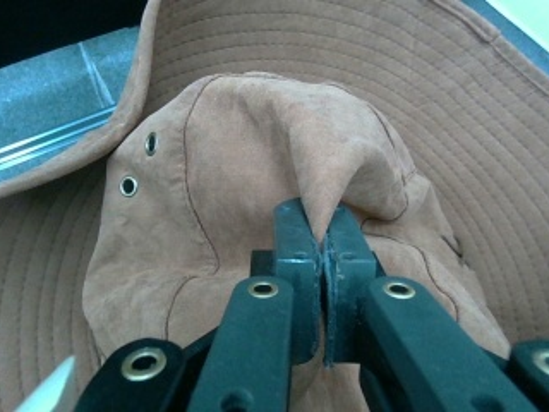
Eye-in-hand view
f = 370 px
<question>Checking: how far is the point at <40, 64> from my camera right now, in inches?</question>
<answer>About 52.3 inches.</answer>
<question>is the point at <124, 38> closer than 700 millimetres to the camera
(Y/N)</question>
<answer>N</answer>
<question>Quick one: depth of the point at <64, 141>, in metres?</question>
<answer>Roughly 1.206 metres.</answer>
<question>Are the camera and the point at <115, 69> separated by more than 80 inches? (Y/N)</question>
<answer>N</answer>
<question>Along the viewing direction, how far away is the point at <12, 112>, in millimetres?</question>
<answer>Roughly 1231 millimetres.</answer>
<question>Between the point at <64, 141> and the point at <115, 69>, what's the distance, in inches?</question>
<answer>~13.5 inches</answer>
